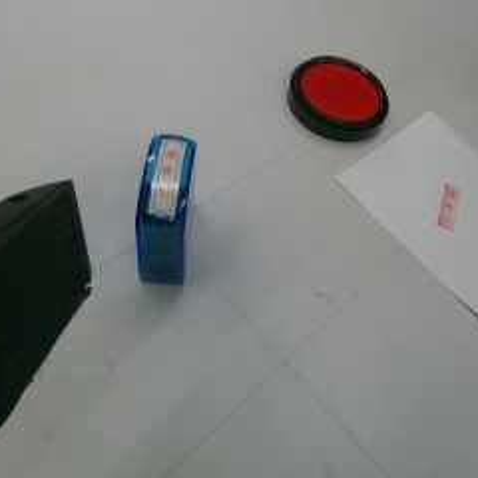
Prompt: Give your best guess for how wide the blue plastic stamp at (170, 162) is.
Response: 1.9 cm

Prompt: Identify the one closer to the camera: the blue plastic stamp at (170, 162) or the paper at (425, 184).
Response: the blue plastic stamp

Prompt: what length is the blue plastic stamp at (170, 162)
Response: 6.8 cm

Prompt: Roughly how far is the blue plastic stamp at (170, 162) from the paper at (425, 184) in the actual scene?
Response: 17.3 cm

